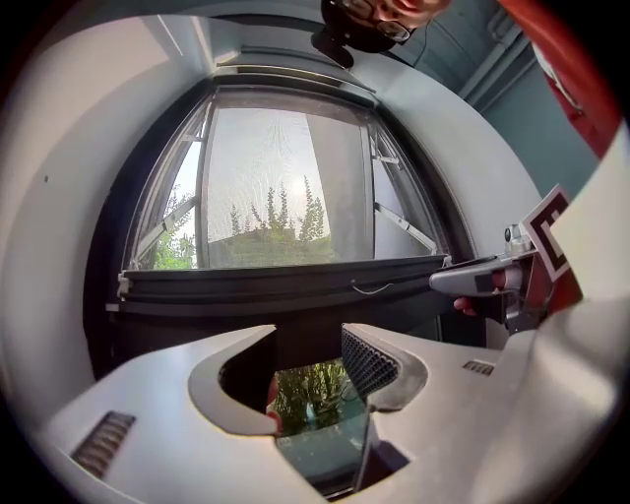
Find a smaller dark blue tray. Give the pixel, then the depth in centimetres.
can't see any smaller dark blue tray
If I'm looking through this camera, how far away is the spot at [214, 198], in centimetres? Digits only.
44.0
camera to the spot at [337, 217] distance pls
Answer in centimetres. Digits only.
58.5
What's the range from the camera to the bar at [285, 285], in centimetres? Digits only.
18.0
